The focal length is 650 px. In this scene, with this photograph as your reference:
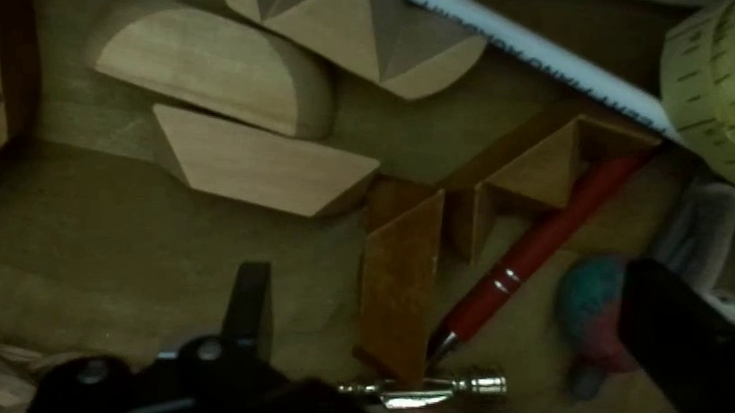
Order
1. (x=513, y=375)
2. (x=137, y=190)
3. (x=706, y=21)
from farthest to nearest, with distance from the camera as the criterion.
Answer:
1. (x=513, y=375)
2. (x=137, y=190)
3. (x=706, y=21)

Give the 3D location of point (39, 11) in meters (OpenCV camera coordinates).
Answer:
(-0.094, -0.056, 0.180)

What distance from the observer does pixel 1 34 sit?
16.3 cm

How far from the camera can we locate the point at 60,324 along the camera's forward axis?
0.211m

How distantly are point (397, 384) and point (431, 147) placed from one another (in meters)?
0.079

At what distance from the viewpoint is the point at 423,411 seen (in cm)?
21.9

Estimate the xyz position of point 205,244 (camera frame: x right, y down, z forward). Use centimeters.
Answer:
(-5.2, 1.2, 20.6)

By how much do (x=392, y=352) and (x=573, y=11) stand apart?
11.3 centimetres

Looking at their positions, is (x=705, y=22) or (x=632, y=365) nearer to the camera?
(x=705, y=22)

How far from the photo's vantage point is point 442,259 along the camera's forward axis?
0.697 feet

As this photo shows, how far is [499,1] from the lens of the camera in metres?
0.186

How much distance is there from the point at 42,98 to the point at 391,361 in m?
0.132

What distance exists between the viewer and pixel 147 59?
166 mm

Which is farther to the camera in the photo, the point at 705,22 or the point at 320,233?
the point at 320,233

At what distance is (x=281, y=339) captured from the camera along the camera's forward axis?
218 millimetres

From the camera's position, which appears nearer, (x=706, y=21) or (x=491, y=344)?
(x=706, y=21)

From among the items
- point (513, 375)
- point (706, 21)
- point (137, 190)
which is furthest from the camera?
point (513, 375)

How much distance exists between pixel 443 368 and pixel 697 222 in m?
0.091

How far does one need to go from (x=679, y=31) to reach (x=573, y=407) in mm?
128

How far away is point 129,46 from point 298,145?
0.051m

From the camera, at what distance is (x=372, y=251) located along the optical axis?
19.3cm

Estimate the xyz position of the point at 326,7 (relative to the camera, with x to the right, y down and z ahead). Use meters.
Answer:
(-0.011, -0.051, 0.166)

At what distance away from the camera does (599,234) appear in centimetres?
21.3
